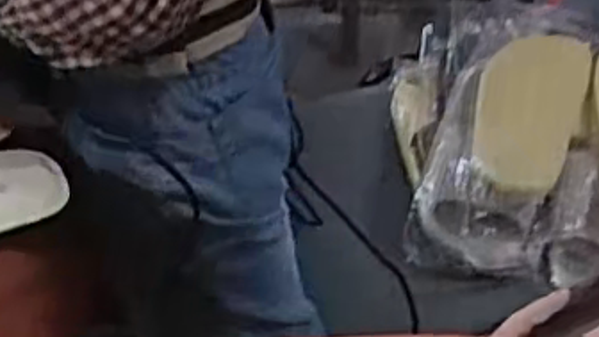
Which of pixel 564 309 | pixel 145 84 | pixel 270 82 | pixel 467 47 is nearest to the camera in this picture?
pixel 564 309

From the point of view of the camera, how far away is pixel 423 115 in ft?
3.966

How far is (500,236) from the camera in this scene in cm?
98.6

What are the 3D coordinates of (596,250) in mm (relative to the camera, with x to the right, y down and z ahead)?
(284, 79, 979)

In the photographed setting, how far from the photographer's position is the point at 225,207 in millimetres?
775

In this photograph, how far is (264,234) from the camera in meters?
0.810

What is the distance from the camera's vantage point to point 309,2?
8.112 feet

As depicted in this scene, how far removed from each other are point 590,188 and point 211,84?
426mm

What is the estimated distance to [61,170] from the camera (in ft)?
2.328

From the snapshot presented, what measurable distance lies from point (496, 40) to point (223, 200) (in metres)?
0.512

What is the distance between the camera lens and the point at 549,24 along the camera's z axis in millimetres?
1180

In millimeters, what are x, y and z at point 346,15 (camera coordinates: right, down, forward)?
(116, -380, 2487)

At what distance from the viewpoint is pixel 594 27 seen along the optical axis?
1.182 m

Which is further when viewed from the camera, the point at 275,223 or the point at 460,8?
the point at 460,8

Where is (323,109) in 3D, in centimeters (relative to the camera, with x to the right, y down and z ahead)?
(3.2, -7.9, 135.4)

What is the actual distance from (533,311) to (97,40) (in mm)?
317

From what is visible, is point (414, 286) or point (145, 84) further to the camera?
point (414, 286)

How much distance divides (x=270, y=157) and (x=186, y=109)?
11.1 cm

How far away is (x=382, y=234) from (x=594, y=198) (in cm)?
27.6

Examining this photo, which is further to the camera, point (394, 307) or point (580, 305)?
point (394, 307)

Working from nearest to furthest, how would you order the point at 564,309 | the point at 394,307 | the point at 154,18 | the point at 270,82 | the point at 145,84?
the point at 564,309 → the point at 154,18 → the point at 145,84 → the point at 270,82 → the point at 394,307

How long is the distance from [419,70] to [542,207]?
0.312m

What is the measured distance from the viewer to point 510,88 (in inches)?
45.79
